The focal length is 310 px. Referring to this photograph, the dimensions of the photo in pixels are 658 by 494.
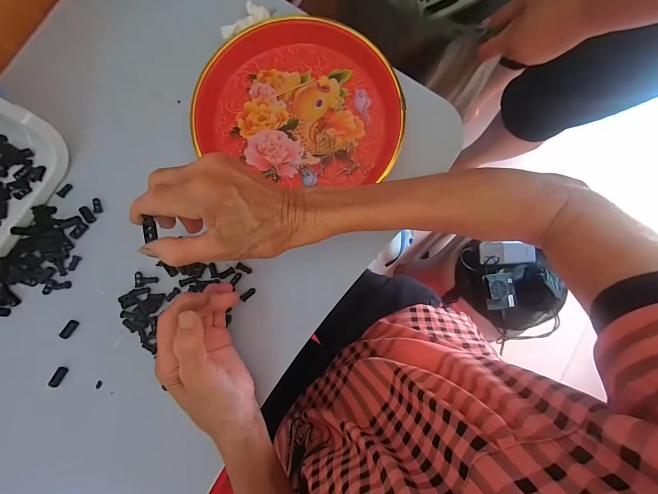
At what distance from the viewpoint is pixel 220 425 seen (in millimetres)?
254

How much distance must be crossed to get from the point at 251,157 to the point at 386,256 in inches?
30.32

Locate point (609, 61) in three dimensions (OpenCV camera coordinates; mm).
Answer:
(535, -355, 586)

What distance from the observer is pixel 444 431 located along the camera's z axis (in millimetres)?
222

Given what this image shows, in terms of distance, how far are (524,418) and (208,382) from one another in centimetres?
23.0

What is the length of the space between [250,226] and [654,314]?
239 millimetres

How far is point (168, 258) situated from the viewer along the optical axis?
21.7 cm

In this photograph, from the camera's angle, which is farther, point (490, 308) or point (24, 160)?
point (490, 308)

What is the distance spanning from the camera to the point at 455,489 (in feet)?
0.629

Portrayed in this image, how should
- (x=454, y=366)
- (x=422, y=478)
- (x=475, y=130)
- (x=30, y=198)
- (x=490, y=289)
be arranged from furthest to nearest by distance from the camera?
(x=475, y=130), (x=490, y=289), (x=30, y=198), (x=454, y=366), (x=422, y=478)

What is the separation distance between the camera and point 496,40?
38.2 cm

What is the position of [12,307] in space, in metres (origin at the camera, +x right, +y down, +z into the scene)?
(-0.337, 0.064, 0.327)

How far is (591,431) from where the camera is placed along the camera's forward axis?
0.169m

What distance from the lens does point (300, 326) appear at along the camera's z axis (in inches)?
13.29

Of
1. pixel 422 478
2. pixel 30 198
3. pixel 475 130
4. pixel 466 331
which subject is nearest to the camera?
pixel 422 478

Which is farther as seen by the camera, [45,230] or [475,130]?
[475,130]

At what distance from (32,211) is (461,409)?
0.455m

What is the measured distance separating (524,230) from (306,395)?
1.179 ft

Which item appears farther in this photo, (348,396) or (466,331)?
(466,331)

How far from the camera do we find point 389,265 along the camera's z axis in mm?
1044

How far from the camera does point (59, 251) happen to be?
0.327 m

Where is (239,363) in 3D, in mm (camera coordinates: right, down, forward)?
(-88, 114, 301)

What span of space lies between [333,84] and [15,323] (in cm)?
45.7
